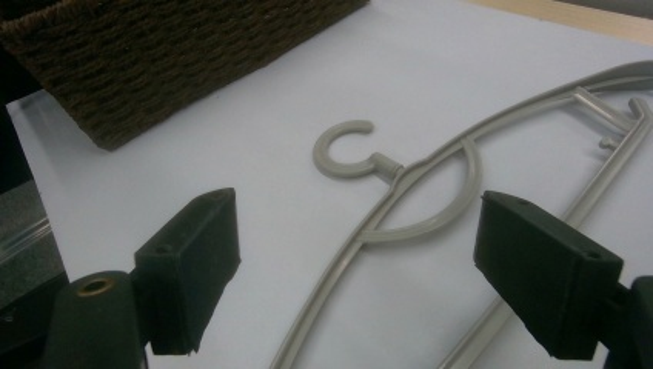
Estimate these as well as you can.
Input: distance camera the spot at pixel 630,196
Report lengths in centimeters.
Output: 21.2cm.
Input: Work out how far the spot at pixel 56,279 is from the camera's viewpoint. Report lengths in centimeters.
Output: 36.0cm.
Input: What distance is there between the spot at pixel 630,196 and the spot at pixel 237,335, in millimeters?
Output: 260mm.
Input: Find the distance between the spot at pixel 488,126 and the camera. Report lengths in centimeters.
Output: 25.9cm.
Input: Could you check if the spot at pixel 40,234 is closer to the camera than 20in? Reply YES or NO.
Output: NO.
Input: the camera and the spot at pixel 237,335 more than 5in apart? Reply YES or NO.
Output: YES.
